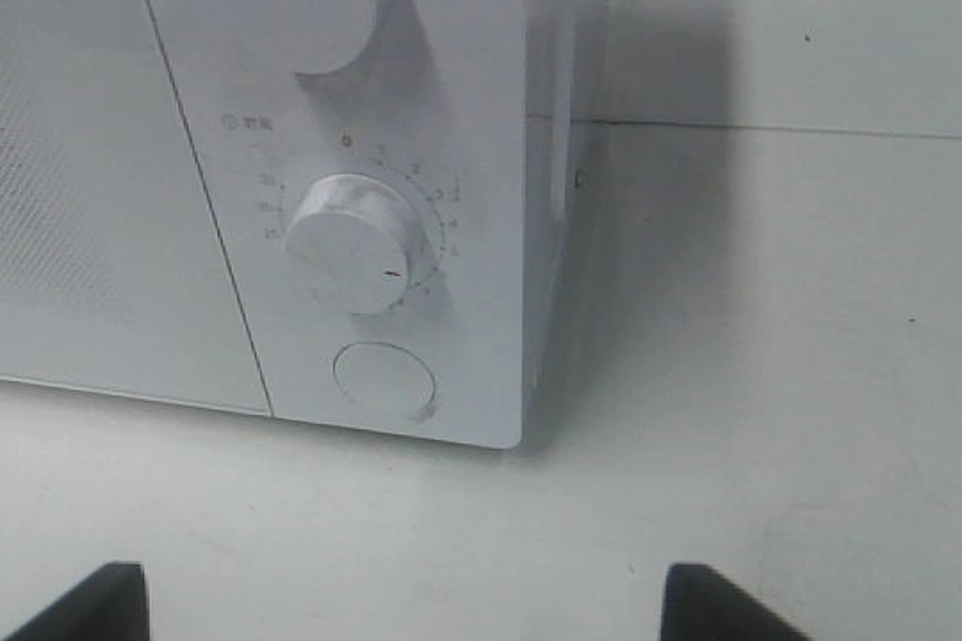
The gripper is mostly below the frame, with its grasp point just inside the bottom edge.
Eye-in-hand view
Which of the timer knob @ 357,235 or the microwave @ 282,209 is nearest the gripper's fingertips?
timer knob

